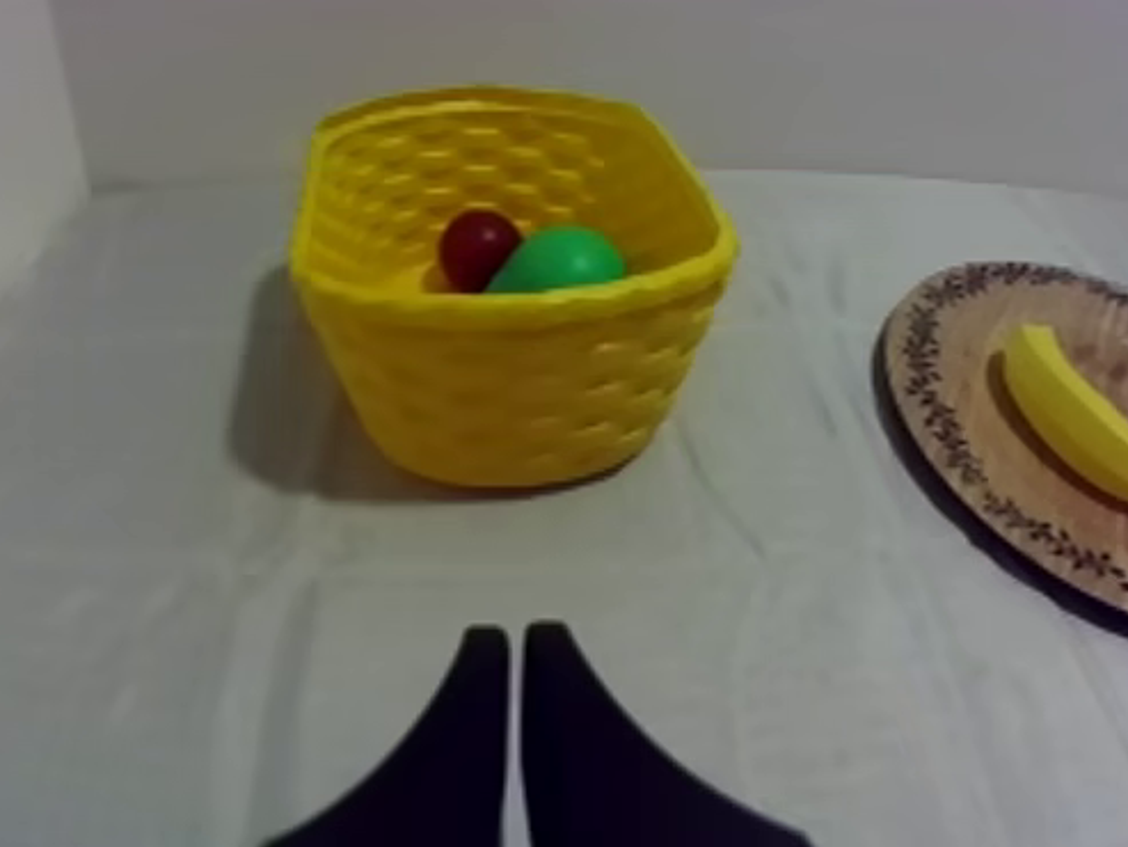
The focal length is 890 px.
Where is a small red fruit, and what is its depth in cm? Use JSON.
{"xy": [477, 243], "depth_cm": 48.1}
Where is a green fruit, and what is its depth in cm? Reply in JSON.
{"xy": [554, 262], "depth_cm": 42.0}
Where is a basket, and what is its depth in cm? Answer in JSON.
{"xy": [504, 378], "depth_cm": 33.5}
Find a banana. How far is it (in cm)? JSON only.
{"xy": [1087, 420], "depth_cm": 36.2}
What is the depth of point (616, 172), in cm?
47.9
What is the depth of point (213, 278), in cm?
55.9
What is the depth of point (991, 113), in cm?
61.8
